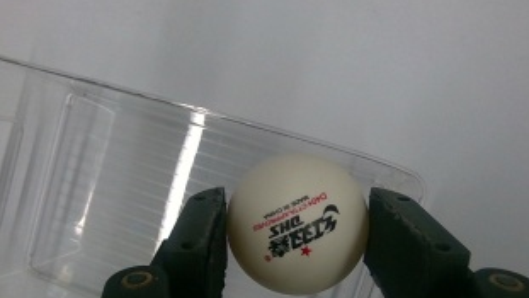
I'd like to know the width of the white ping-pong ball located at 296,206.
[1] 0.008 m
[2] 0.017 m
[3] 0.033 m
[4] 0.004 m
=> 3
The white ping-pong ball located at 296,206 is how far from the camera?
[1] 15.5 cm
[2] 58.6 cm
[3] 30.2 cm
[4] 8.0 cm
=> 4
